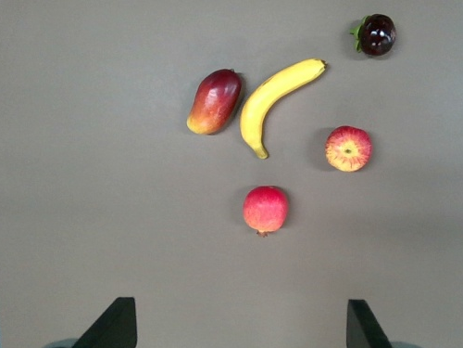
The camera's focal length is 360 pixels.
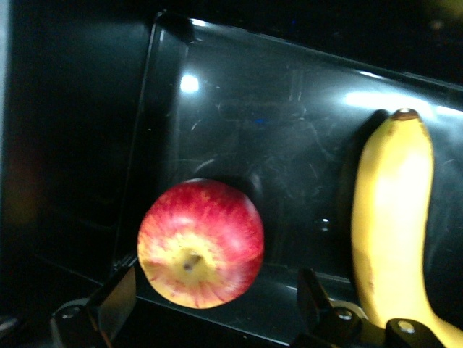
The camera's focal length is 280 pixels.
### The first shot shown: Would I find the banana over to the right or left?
right

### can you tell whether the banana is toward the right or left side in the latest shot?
right

